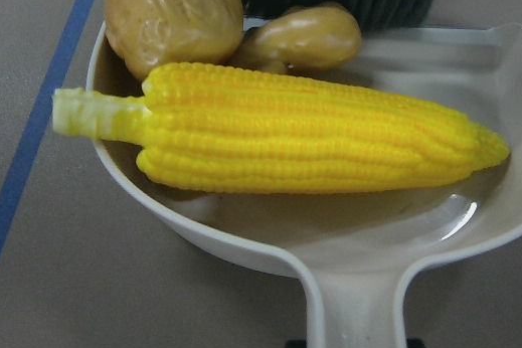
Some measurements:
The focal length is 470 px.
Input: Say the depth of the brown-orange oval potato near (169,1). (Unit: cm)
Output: 18.5 cm
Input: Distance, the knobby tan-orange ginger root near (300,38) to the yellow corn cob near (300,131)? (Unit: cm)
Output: 5.3 cm
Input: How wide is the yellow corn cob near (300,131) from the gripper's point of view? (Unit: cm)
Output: 4.9 cm
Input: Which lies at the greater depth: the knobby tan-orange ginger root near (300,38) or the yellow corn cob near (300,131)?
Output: the knobby tan-orange ginger root
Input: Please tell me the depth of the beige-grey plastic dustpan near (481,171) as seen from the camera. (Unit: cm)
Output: 24.9 cm
